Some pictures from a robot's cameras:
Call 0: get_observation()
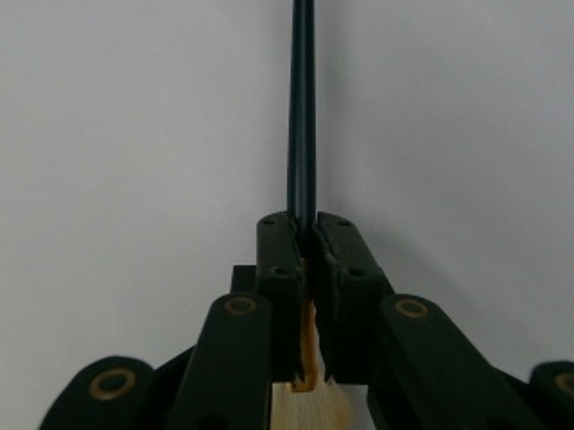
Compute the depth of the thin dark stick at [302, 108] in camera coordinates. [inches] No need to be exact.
4 inches
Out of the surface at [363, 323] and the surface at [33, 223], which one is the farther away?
the surface at [33, 223]
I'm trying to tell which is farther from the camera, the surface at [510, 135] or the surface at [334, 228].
the surface at [510, 135]
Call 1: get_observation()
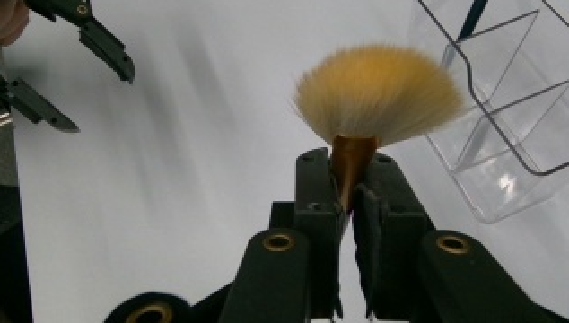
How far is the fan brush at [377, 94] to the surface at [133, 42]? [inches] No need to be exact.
14 inches
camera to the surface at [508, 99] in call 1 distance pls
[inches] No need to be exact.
11 inches
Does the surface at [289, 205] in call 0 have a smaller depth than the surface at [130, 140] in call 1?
yes
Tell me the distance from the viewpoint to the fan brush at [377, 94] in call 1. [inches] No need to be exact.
4 inches
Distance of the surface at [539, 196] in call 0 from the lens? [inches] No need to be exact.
5 inches
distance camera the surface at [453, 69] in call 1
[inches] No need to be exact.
8 inches
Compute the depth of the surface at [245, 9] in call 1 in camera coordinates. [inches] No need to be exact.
15 inches
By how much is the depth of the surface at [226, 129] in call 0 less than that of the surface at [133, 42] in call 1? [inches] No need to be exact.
10 inches
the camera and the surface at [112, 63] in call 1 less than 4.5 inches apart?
no
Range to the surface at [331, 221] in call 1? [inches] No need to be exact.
3 inches
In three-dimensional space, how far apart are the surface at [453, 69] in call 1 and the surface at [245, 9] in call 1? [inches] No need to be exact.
9 inches
